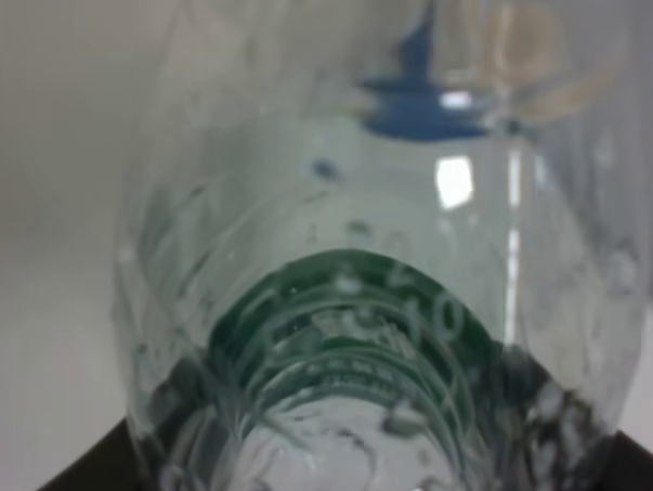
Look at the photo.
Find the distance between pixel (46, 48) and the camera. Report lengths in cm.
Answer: Roughly 16.0 centimeters from the viewpoint.
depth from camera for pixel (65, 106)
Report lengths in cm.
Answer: 16.4 centimeters, roughly.
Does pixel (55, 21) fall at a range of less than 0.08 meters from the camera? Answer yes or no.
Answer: no
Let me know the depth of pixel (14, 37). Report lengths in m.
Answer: It's about 0.156 meters away.
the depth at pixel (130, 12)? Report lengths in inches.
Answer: It's roughly 6.8 inches from the lens.
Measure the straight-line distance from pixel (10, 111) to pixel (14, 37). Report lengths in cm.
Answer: Straight line: 1.7 centimeters.
